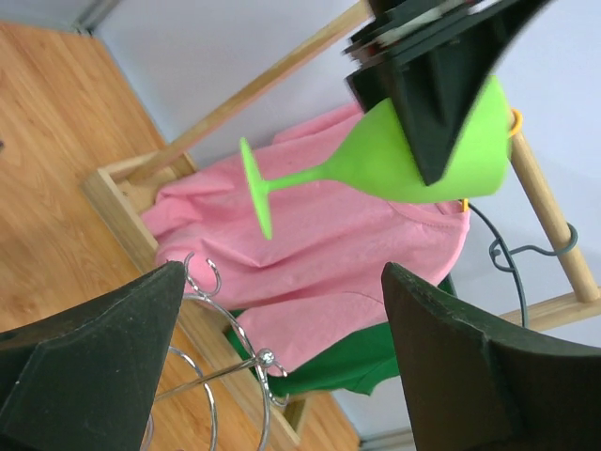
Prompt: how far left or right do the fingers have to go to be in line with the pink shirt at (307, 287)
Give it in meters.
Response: 0.020 meters right.

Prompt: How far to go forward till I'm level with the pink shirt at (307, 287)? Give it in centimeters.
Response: Approx. 18.3 centimeters.

